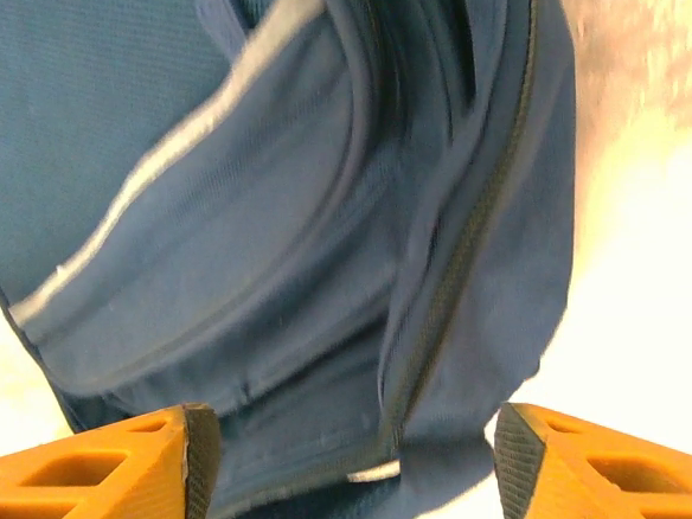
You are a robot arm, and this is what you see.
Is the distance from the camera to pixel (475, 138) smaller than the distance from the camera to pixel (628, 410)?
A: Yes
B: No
A: Yes
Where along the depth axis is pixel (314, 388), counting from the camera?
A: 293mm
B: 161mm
B: 161mm
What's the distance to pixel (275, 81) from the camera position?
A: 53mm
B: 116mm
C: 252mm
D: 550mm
B: 116mm
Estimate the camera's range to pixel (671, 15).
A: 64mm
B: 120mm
B: 120mm
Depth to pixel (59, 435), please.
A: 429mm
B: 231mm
A: 429mm
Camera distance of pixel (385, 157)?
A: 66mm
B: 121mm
B: 121mm
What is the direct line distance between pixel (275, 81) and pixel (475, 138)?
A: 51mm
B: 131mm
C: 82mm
A: 51mm
